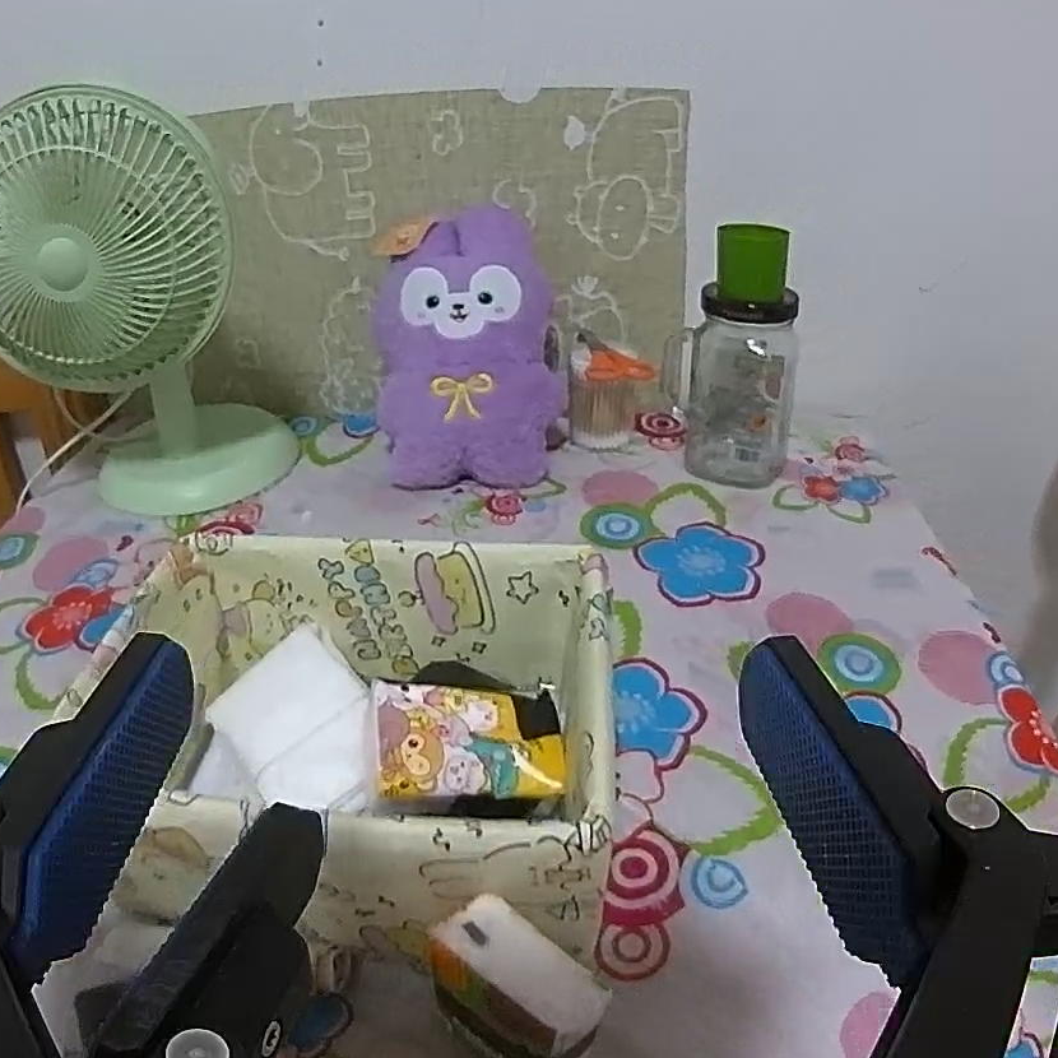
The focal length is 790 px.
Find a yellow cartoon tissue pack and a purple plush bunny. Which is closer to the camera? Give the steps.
Yellow cartoon tissue pack: at (465, 741), depth ≈ 27.7 cm
Purple plush bunny: at (465, 352), depth ≈ 57.0 cm
Depths: 27.7 < 57.0
Closer to the camera: yellow cartoon tissue pack
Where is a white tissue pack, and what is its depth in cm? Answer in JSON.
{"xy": [516, 977], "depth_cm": 18.4}
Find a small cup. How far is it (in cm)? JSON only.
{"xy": [606, 403], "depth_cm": 61.4}
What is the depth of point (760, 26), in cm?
55.2
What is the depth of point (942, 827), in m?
0.065
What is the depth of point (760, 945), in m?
0.242
